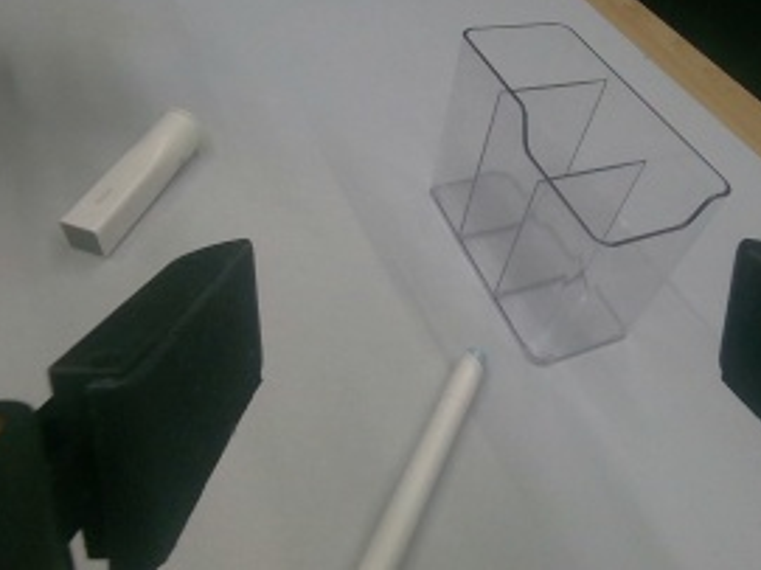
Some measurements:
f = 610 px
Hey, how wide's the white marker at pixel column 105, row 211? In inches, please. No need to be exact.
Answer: I'd put it at 1 inch.
